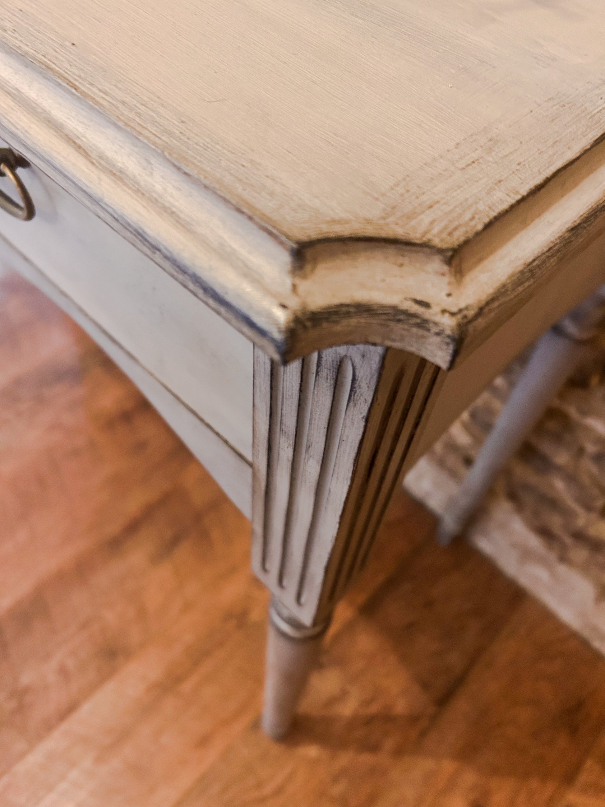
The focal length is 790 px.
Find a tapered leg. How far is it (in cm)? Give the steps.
Location: (323, 490)
Edge pixels: (265, 729), (362, 345)
Span in pixels = √((362 − 265)² + (729 − 345)²) = 396 px
Physical span ≈ 28.0 cm
Depth = focal length × physical span / span in pixels = 790 × 28.0 / 396 = 55.9 cm
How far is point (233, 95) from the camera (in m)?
0.469
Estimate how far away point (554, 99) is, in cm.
50.1
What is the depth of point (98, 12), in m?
0.524
